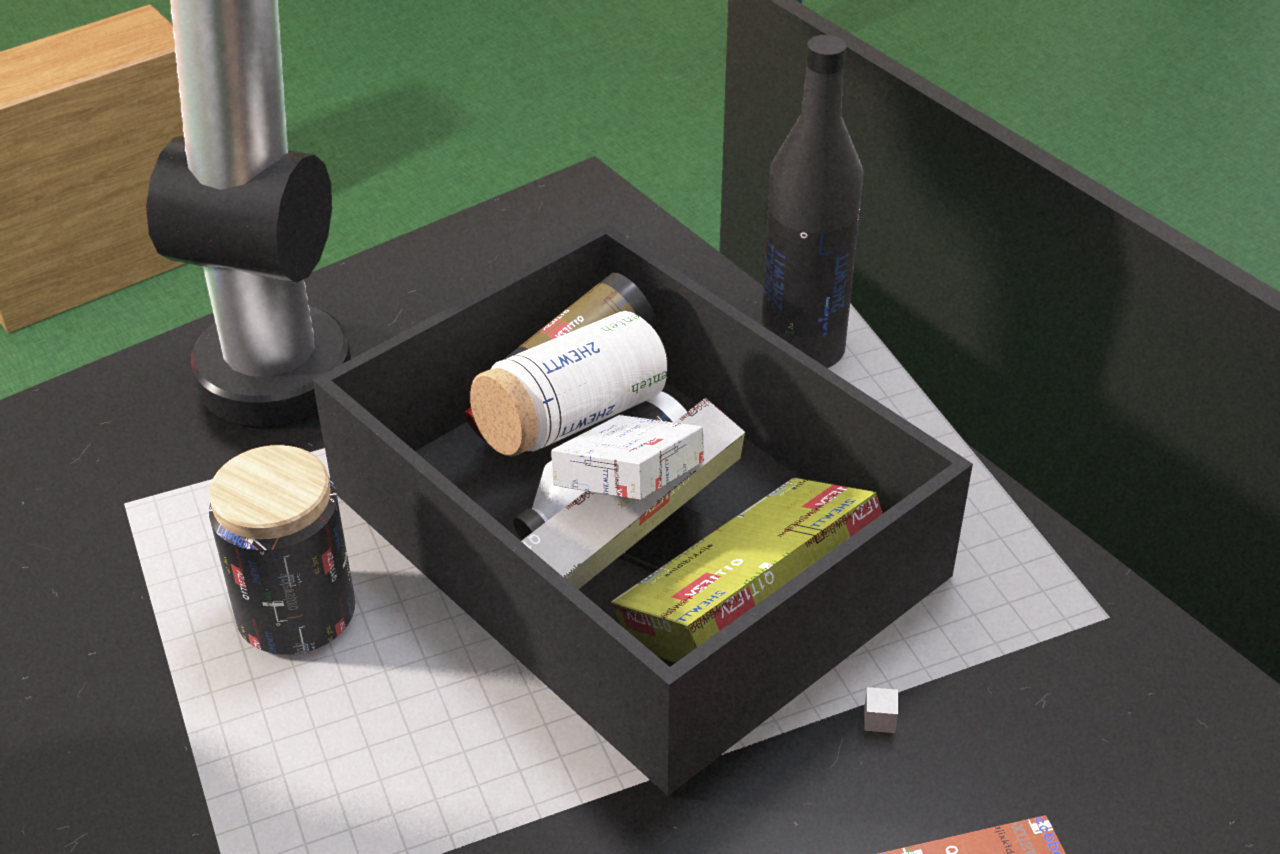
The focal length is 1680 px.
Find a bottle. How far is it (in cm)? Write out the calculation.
Position in the image: (814, 216)
Edge pixels: (769, 195), (859, 204)
Span in pixels = sqrt((859 - 769)**2 + (204 - 195)**2) = 90 px
True span ~ 7.3 cm
Distance from the camera = focal length * true span / span in pixels = 1680 * 7.3 / 90 = 136.3 cm
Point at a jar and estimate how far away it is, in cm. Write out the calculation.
Position in the image: (568, 384)
Edge pixels: (476, 423), (662, 346)
Span in pixels = sqrt((662 - 476)**2 + (423 - 346)**2) = 201 px
True span ~ 15.3 cm
Distance from the camera = focal length * true span / span in pixels = 1680 * 15.3 / 201 = 127.9 cm
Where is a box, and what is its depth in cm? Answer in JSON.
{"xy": [626, 520], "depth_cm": 121.8}
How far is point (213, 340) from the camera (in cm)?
145.5
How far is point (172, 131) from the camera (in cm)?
250.1
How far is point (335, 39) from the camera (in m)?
3.166
